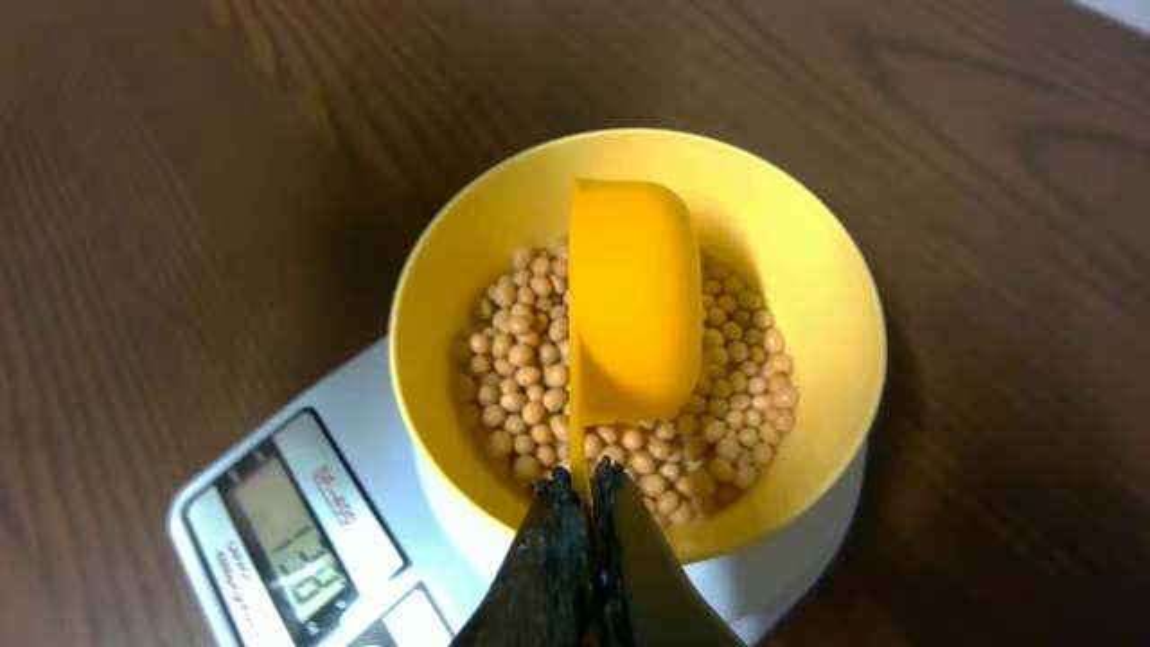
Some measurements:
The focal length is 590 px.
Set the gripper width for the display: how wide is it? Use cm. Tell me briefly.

1.8 cm or so.

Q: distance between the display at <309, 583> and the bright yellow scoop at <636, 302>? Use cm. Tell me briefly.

The distance is about 14.0 cm.

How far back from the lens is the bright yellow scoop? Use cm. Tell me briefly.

Looks like 11.6 cm.

